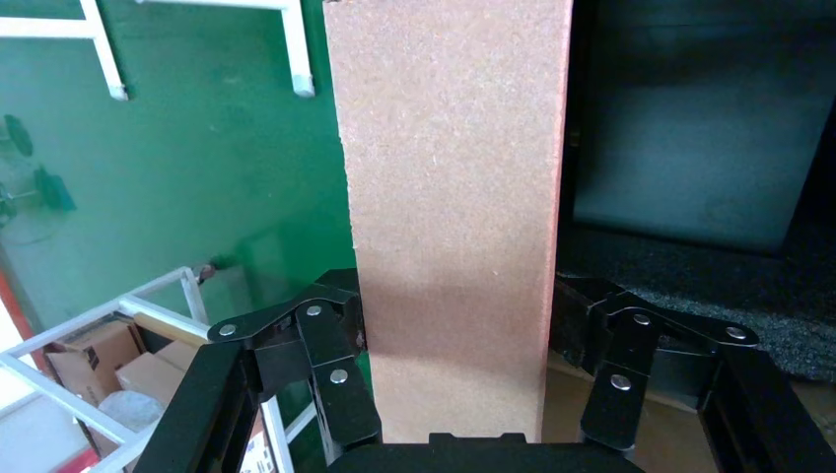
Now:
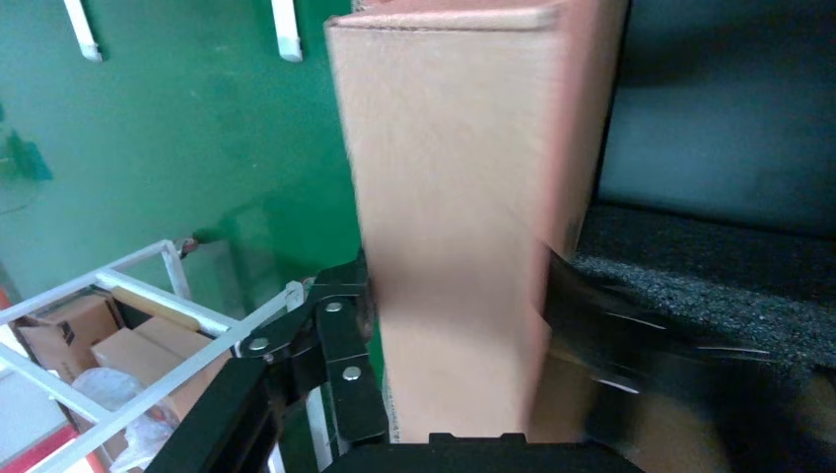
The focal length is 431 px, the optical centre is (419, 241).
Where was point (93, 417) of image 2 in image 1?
[117, 437]
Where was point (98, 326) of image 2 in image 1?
[121, 351]
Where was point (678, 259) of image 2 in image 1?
[635, 275]
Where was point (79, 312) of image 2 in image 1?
[103, 338]
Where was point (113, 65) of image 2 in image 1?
[138, 103]
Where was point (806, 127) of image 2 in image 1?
[740, 159]
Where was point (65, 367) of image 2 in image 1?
[90, 391]
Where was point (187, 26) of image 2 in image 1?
[206, 67]
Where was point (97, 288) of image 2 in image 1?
[120, 314]
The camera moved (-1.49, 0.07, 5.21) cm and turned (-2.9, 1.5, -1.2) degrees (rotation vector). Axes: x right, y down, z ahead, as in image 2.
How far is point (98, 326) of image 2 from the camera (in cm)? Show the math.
Same point in image 1: (121, 351)
Lens distortion: small
Without the rotation = (121, 351) rotated by (2.9, -1.5, 1.2) degrees = (105, 323)
Parallax in x = 105 - 98 = 7 px, too small to triangulate
Estimated depth ≈ 136.3 cm
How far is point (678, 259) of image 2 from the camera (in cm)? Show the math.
Same point in image 1: (635, 275)
Lens distortion: small
Without the rotation = (635, 275) rotated by (2.9, -1.5, 1.2) degrees = (620, 257)
Parallax in x = 620 - 678 = -58 px
Pixels from centre = 620 - 419 = 201 px
Depth = (focal length × move right - pixels from centre × move ahead) / parallax = (431 × (-1.49) - 201 × 5.21) / (-58) = (-642.19 - 1047.21) / (-58) = -1689.4 / (-58) = 29.1 cm
